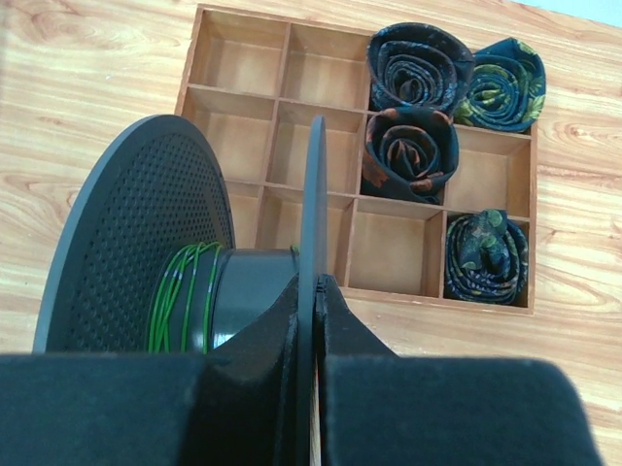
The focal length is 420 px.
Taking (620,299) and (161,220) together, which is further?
(620,299)

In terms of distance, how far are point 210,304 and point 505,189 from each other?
1.227 feet

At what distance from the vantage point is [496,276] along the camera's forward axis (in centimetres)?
36.0

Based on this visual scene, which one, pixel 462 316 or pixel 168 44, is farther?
pixel 168 44

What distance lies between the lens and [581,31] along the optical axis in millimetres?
481

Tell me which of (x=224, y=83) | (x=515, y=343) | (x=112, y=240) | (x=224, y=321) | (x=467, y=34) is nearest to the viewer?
(x=112, y=240)

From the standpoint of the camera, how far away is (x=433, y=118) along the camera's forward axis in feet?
1.231

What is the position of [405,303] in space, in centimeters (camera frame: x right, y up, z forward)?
(8.7, -6.4, 37.7)

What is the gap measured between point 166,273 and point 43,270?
0.302 m

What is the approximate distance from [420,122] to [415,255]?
0.129 metres

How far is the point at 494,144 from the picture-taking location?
41.9 centimetres

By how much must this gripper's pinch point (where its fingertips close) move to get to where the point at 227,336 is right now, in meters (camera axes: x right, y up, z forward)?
(-0.032, -0.020, 0.008)

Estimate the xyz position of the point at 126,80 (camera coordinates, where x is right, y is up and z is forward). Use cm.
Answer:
(-18.9, 15.8, 43.8)

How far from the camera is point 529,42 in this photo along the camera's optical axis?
473mm

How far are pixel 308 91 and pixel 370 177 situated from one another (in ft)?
0.444

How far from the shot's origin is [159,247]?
0.162m

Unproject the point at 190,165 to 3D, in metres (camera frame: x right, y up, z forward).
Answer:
(-0.053, 0.030, 0.187)

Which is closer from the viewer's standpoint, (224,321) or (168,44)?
(224,321)

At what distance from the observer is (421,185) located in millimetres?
364

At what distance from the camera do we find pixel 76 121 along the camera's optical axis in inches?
16.79

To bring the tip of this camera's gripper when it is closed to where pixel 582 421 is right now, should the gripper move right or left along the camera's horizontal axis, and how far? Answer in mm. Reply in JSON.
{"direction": "right", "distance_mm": 18}

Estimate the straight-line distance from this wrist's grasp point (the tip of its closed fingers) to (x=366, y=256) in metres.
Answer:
0.268

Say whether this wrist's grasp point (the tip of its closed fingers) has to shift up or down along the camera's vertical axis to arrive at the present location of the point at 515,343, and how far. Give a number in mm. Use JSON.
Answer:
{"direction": "down", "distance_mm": 92}

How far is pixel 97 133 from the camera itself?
1.396 feet

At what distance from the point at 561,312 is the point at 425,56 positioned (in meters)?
0.295

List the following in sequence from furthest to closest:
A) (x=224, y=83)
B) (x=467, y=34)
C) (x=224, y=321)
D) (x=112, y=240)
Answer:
(x=467, y=34), (x=224, y=83), (x=224, y=321), (x=112, y=240)

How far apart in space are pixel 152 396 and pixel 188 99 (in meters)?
0.401
